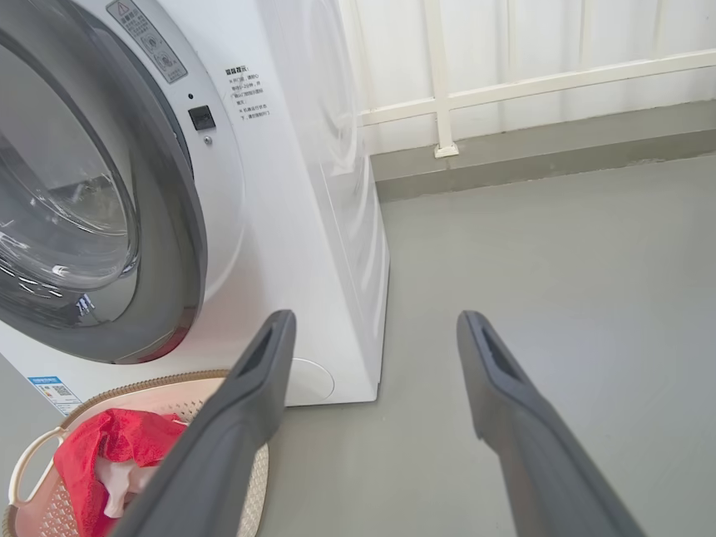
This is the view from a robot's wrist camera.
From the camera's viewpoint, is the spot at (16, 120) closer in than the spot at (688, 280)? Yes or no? Yes
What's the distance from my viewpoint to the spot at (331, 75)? Somewhere near 53.3 centimetres.
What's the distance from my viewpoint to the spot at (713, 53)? 92.4 centimetres or so.
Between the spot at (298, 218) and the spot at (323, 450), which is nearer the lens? That's the spot at (298, 218).
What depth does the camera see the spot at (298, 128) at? I'd say 38.7 centimetres.
